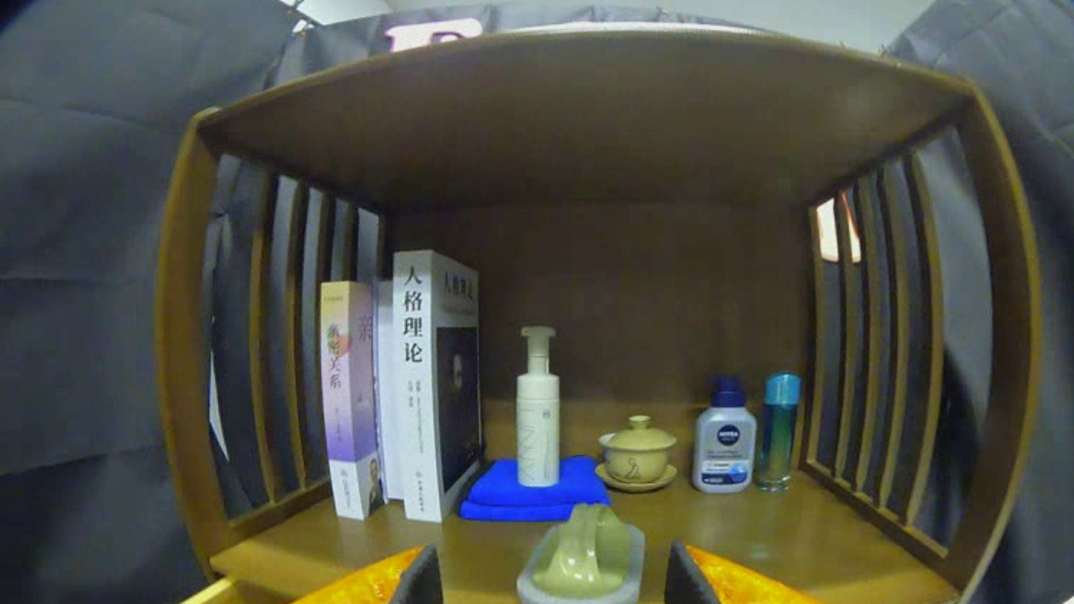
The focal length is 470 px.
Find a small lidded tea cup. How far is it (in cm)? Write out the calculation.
Pixel: (637, 452)
Endpoints: (600, 454), (674, 454)
Span in the image = 674 - 600 = 74 px
Physical span: about 7.6 cm
Distance from the camera = focal length * physical span / span in the image = 470 * 7.6 / 74 = 48.3 cm
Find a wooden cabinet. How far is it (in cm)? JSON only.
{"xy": [184, 337], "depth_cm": 24.6}
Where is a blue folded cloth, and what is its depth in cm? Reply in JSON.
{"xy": [535, 502], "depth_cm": 40.0}
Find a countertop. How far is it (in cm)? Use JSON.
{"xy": [779, 544], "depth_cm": 32.9}
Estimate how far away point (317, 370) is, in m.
0.418
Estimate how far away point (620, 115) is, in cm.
29.9
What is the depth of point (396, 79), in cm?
23.1
